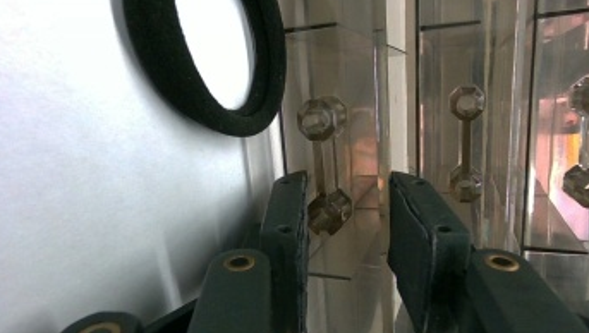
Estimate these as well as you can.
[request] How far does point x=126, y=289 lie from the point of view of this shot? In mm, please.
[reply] 64 millimeters from the camera.
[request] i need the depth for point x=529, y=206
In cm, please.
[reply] I'd say 11.0 centimeters.
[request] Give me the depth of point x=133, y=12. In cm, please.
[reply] Looks like 6.4 centimeters.
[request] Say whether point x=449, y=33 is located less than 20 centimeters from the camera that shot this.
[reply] yes
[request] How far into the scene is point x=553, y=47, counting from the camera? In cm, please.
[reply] I'd say 10.0 centimeters.
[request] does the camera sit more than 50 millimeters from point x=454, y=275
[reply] yes
